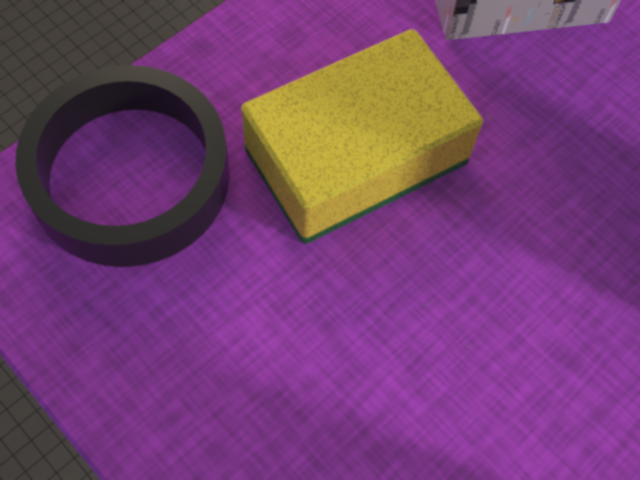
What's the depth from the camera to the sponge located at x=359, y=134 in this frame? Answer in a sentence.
I'd say 15.0 inches.
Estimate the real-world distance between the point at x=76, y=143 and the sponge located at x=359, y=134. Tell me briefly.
Estimated: 5.5 inches.
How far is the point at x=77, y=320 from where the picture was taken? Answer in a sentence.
The camera is 15.0 inches from the point at x=77, y=320.
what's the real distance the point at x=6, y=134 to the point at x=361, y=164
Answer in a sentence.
It comes to 45.4 inches.
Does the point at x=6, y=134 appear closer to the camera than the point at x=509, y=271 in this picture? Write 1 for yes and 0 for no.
0
